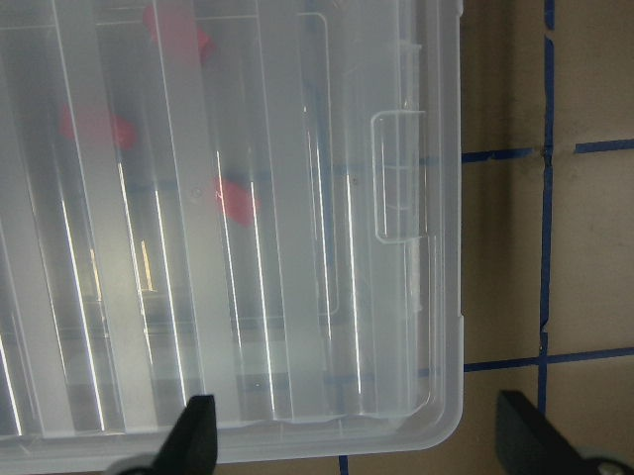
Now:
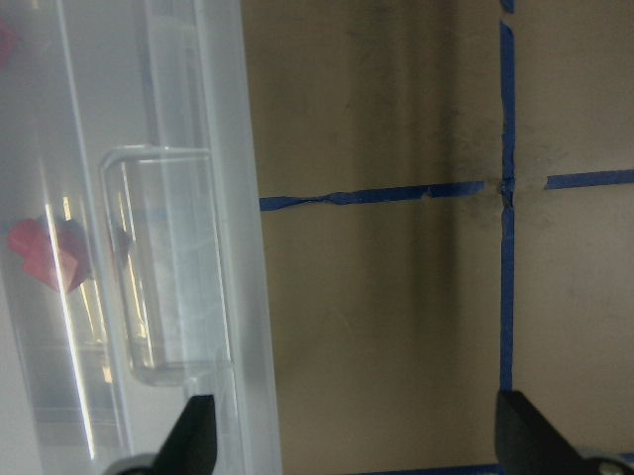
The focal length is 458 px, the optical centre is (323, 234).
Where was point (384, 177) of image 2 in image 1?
[462, 145]
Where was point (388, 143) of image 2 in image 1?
[466, 121]
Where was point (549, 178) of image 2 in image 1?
[576, 145]
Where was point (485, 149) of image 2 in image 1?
[533, 125]
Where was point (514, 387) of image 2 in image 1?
[550, 297]
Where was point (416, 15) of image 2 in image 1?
[487, 31]
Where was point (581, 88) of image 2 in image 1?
[599, 82]
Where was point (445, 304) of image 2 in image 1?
[502, 237]
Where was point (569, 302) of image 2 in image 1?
[589, 235]
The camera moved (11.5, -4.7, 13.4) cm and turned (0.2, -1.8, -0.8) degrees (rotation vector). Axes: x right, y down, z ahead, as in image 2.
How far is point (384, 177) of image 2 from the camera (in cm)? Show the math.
In image 1: (462, 145)
Lens distortion: small
With the camera's turn undone = (462, 145) rotated by (-0.2, 1.8, 0.8) degrees = (479, 148)
Shift in x = 479 - 384 = 95 px
Pixels from centre = 479 - 323 = 156 px
Depth = (focal length × move right - pixels from centre × move ahead) / shift = (458 × 11.5 - 156 × 13.4) / 95 = (5267 - 2090.4) / 95 = 3176.6 / 95 = 33.4 cm
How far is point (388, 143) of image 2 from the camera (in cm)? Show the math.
In image 1: (466, 121)
Lens distortion: small
With the camera's turn undone = (466, 121) rotated by (-0.2, 1.8, 0.8) degrees = (483, 124)
Shift in x = 483 - 388 = 95 px
Pixels from centre = 483 - 323 = 160 px
Depth = (focal length × move right - pixels from centre × move ahead) / shift = (458 × 11.5 - 160 × 13.4) / 95 = (5267 - 2144) / 95 = 3123 / 95 = 32.9 cm
